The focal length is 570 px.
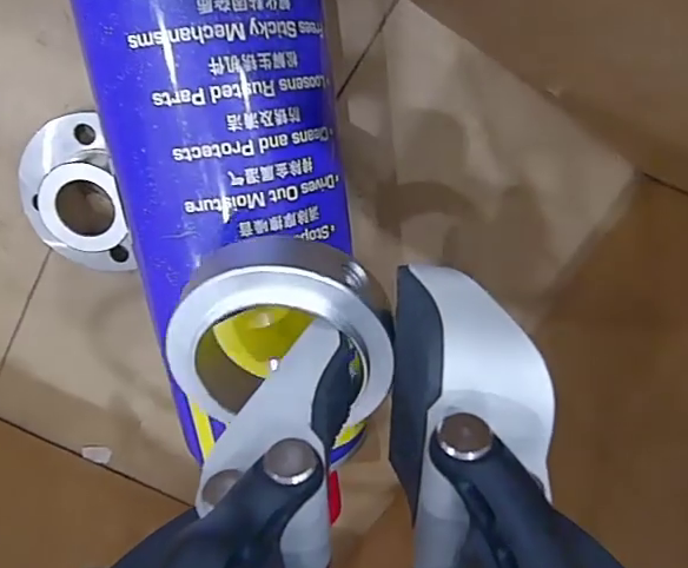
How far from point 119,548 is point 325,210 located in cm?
16.4

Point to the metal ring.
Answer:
[264,270]

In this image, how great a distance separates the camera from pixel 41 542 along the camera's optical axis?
0.720 feet

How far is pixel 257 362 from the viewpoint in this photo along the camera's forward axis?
129 millimetres

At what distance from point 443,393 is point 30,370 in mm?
211

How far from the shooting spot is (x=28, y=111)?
7.99 inches

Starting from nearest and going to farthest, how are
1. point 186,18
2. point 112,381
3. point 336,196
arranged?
point 186,18 < point 336,196 < point 112,381

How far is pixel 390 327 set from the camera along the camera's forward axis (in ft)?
0.39

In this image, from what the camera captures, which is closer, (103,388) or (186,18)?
(186,18)

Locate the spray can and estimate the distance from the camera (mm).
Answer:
(207,81), 138 mm

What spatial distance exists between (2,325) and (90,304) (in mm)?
37

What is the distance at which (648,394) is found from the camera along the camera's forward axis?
0.512ft

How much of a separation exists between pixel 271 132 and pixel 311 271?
0.164 ft

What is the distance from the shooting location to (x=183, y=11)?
0.13 metres

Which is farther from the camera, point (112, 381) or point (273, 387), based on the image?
point (112, 381)

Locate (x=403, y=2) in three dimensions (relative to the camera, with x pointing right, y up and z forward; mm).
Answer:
(19, 91, 182)

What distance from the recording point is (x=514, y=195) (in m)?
0.21

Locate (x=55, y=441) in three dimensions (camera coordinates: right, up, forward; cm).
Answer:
(-12.2, -6.8, 25.6)

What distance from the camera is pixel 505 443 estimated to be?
0.08 metres
